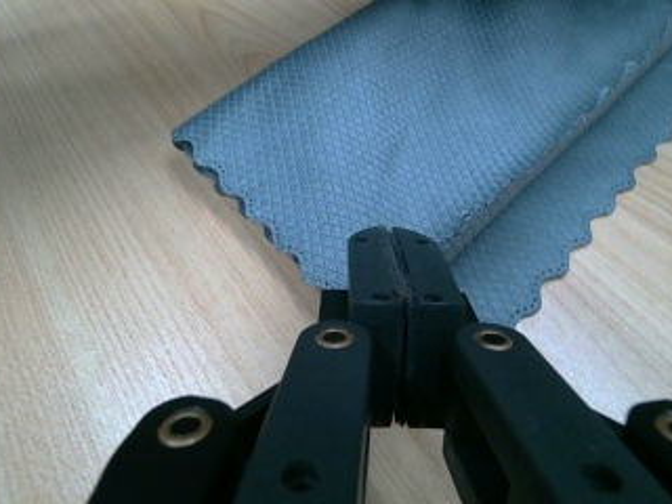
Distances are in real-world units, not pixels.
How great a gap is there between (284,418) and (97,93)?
0.185 m

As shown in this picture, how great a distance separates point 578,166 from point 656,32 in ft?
0.267

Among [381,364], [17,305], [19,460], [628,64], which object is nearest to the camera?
[381,364]

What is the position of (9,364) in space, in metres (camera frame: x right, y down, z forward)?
(-0.090, 0.031, 0.127)

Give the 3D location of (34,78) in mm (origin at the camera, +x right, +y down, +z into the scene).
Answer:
(-131, -76, 202)

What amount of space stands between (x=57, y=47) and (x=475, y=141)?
198 mm

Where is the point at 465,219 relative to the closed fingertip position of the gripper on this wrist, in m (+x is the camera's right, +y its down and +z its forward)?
(0.020, -0.017, 0.002)

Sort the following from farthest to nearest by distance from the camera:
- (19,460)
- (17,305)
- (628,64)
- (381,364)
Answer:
(628,64) > (17,305) > (19,460) > (381,364)

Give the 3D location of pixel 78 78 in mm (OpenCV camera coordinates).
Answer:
(-110, -74, 197)

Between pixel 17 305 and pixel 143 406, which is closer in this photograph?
pixel 143 406

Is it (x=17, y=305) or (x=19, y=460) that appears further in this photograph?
(x=17, y=305)

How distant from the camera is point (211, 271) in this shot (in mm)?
137

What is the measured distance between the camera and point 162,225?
0.149 m

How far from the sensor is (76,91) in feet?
0.631

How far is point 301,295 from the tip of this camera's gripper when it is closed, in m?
0.026

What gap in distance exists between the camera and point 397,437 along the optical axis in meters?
0.105

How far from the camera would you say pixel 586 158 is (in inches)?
5.61

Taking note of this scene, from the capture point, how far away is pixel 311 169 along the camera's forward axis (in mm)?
124

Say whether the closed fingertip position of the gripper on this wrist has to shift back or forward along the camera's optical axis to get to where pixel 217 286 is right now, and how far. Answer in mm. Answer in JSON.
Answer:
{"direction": "forward", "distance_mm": 22}

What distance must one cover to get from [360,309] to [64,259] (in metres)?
0.115

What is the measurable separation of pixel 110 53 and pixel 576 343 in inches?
8.55

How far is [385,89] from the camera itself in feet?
0.469

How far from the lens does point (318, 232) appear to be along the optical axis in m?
0.113

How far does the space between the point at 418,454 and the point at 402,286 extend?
1.89 inches

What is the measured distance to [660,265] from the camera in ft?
0.398

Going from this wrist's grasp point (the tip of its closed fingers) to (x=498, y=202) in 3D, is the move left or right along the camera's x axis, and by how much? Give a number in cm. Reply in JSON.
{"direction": "right", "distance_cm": 3.3}

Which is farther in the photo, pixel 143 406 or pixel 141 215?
pixel 141 215
